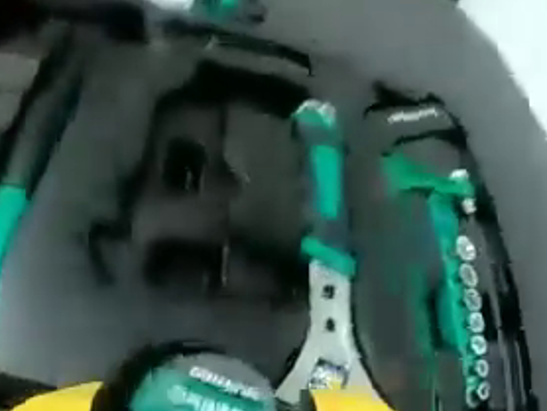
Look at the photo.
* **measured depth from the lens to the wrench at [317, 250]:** 18.8 cm
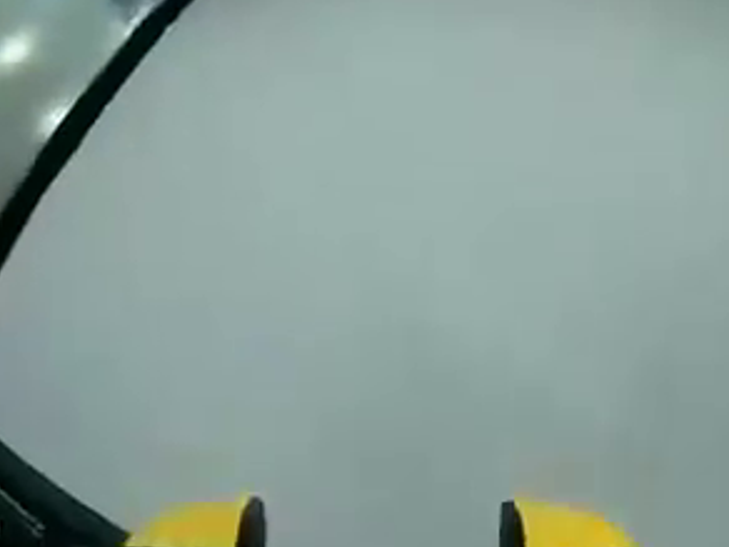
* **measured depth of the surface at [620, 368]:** 60.0 cm
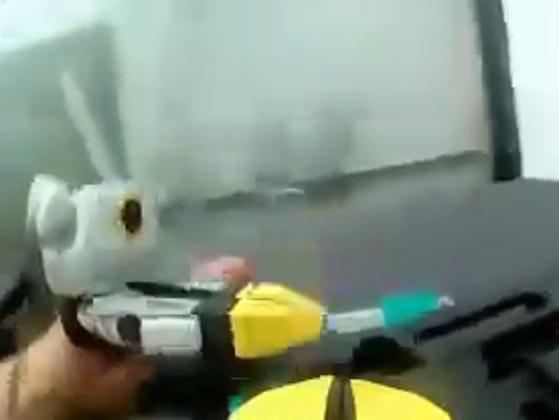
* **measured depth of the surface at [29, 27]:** 68.3 cm
